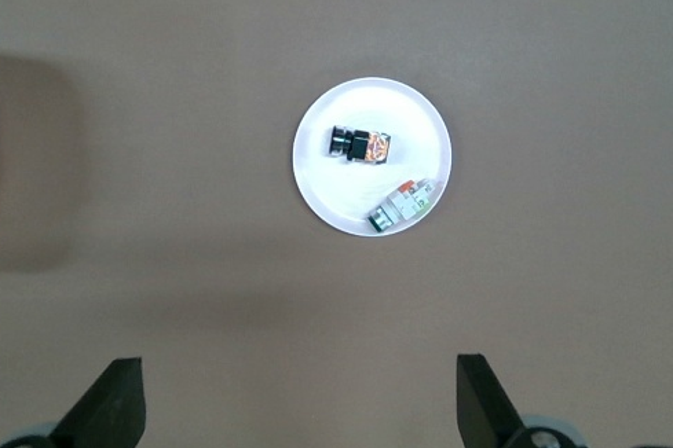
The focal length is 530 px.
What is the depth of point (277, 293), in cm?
64.4
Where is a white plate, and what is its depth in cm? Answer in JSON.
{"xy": [342, 190], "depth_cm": 63.4}
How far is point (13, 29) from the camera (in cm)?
62.0
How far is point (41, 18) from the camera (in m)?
0.620
